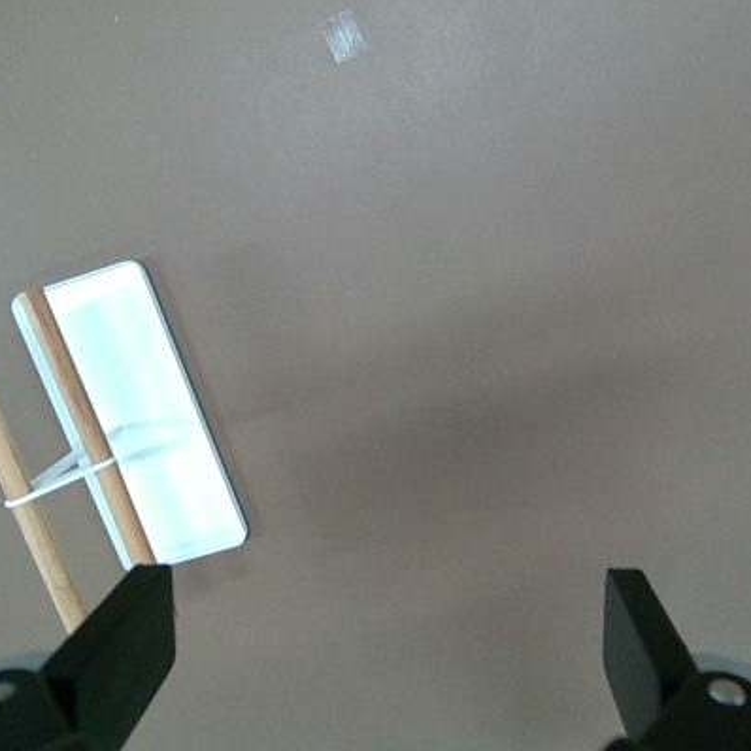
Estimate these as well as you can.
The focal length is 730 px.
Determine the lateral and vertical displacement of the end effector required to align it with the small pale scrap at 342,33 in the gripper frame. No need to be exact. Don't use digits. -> Left: six centimetres; up: twenty-two centimetres
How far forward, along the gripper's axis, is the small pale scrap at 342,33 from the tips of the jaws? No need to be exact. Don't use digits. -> Thirty-six centimetres
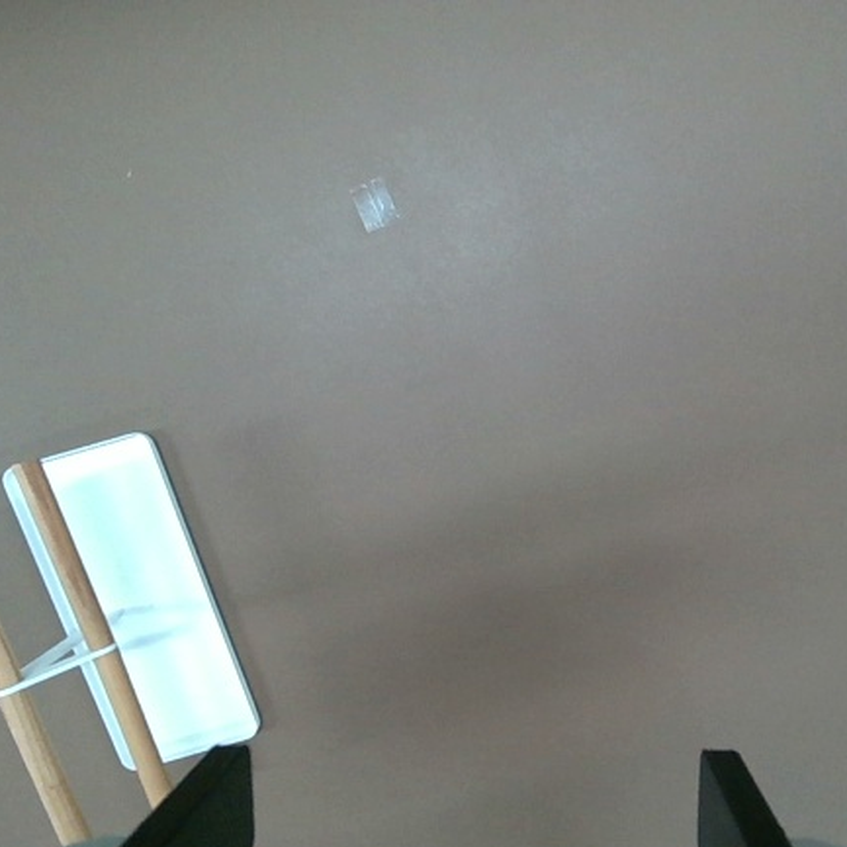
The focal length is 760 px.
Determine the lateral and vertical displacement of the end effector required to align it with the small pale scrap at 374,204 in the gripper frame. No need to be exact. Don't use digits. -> Left: nine centimetres; up: twenty-one centimetres
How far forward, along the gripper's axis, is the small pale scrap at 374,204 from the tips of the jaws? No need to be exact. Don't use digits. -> Thirty-six centimetres
